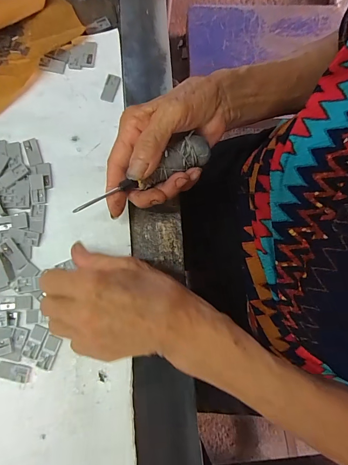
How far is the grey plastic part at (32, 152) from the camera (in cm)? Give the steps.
Opposite edges: (29, 139), (36, 165)
True size: about 2.7 cm
Apparent size = sqrt((36 - 29)^2 + (165 - 139)^2) = 27 px
Focal length: about 310 px
Depth = focal length * true size / apparent size = 310 * 2.7 / 27 = 31.0 cm
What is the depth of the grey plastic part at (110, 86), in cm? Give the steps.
Opposite edges: (115, 75), (106, 101)
True size: about 3.0 cm
Apparent size = sqrt((115 - 106)^2 + (101 - 75)^2) = 28 px
Depth = focal length * true size / apparent size = 310 * 3.0 / 28 = 33.2 cm
